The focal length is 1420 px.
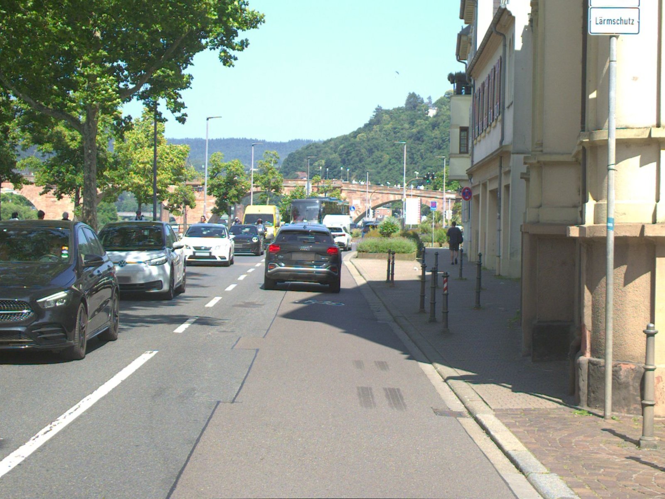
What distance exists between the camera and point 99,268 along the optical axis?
54.4 ft

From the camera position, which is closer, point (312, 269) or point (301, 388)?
point (301, 388)

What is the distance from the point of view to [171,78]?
4693cm

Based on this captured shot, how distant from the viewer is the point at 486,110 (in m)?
58.8

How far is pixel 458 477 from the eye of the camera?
9.07 metres

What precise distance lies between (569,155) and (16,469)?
921 cm

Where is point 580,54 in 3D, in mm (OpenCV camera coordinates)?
(2835, -2214, 16289)

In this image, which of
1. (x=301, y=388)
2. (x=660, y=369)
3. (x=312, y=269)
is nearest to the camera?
(x=660, y=369)

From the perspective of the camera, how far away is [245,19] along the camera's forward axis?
43805 mm

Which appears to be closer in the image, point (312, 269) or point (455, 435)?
point (455, 435)

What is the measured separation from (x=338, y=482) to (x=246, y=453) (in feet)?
3.75

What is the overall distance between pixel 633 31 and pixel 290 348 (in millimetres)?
7801

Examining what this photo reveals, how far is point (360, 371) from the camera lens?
15.6 metres

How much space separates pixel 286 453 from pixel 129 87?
114 ft

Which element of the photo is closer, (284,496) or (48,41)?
(284,496)

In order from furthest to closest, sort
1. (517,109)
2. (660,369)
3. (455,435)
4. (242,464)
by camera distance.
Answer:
(517,109) → (455,435) → (660,369) → (242,464)

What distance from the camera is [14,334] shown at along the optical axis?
15.3m

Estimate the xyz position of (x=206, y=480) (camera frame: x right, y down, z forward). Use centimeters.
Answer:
(-77, 140, 873)

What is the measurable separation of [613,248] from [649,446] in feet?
6.42

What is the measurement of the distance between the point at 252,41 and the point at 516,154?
8.94 meters

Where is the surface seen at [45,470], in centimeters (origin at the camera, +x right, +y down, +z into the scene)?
(-179, 137, 889)

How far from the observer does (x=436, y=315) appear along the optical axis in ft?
81.7

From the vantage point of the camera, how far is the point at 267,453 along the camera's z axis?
9.85 meters
